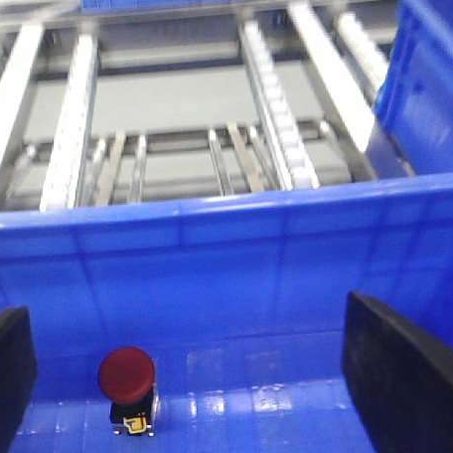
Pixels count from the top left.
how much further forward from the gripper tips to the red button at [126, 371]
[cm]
17.3
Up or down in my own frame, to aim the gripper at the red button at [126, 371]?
down
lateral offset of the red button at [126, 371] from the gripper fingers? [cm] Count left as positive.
3.9
